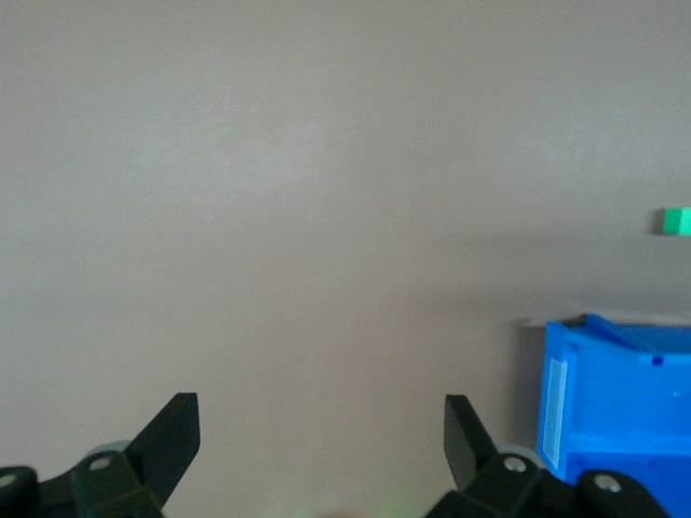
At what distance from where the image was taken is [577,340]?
0.534 metres

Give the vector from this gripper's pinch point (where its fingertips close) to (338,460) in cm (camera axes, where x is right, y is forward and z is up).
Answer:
(-0.6, 51.6, -25.9)

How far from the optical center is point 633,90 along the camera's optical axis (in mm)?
556

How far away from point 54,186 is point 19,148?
0.246 ft

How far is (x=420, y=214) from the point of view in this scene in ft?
1.986

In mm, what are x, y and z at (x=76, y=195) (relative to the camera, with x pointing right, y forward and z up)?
(-421, 641, 105)

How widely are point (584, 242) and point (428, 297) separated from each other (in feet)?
0.771

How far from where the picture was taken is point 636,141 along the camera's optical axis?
0.567 meters

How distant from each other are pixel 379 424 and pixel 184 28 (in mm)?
657

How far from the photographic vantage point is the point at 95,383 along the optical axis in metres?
0.691

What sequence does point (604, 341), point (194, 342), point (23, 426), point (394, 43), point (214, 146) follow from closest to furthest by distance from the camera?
1. point (604, 341)
2. point (394, 43)
3. point (214, 146)
4. point (194, 342)
5. point (23, 426)

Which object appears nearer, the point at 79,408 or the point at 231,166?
the point at 231,166

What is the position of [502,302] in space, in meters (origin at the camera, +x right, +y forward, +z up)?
(0.228, 0.618, -0.058)

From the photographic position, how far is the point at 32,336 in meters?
0.685

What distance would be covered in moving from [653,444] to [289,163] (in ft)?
2.281

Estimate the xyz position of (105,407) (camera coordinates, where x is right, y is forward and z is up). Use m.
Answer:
(-0.409, 0.697, -0.242)

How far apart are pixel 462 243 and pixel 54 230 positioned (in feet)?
2.069

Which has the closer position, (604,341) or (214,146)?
(604,341)

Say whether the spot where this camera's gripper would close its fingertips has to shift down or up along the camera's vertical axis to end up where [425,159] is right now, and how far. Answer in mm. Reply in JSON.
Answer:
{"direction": "up", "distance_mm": 210}

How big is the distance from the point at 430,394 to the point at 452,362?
0.063 metres

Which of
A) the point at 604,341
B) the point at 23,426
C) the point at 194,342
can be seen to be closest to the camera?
the point at 604,341

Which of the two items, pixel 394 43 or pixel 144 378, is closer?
pixel 394 43

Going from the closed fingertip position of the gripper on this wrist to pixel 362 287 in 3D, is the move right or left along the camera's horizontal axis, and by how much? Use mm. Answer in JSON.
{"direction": "right", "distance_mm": 31}

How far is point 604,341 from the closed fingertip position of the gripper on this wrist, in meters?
0.478

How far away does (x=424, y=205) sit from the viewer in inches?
23.73

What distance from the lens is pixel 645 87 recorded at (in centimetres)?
55.5

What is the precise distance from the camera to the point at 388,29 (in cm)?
56.7
